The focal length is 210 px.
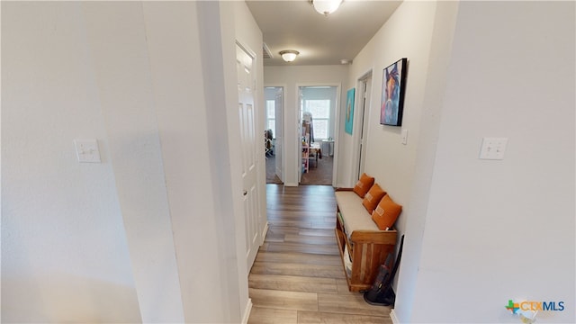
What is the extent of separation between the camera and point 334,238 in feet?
8.20

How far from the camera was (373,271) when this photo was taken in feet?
5.66

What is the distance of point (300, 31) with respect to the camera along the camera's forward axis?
2250 millimetres

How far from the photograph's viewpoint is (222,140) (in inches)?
42.9

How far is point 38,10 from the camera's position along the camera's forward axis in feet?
2.81

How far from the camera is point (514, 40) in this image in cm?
93

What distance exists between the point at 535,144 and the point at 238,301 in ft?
6.15

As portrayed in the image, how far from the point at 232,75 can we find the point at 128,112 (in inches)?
22.0

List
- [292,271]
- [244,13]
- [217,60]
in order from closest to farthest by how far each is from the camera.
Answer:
[217,60] → [244,13] → [292,271]

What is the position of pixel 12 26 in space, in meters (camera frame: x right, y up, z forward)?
(-1.16, 0.57, 0.87)

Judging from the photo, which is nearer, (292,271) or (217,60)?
(217,60)

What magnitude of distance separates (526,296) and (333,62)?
3610 millimetres

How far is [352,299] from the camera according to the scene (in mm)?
1699

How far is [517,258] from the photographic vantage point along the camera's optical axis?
1.17 m

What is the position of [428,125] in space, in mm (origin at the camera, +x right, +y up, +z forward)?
(769, 199, 1126)

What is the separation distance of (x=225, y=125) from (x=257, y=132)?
1093mm

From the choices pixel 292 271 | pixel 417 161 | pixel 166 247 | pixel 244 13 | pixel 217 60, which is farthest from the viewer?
pixel 292 271

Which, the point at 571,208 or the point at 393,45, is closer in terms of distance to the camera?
the point at 571,208

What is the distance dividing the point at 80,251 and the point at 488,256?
2.29 m

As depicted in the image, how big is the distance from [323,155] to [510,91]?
21.5 feet

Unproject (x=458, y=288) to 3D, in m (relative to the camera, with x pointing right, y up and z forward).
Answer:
(1.03, -0.76, 1.25)

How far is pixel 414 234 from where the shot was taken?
1.26m
